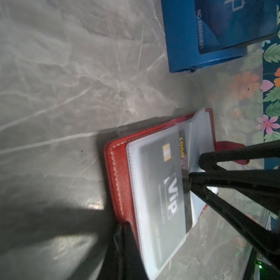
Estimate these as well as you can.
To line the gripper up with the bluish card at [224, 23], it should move seventy-three millimetres right and one hundred eight millimetres up.
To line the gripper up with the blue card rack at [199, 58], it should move fifty-seven millimetres right and eighty-seven millimetres up.
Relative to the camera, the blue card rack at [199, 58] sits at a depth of one hundred twenty-three millimetres.
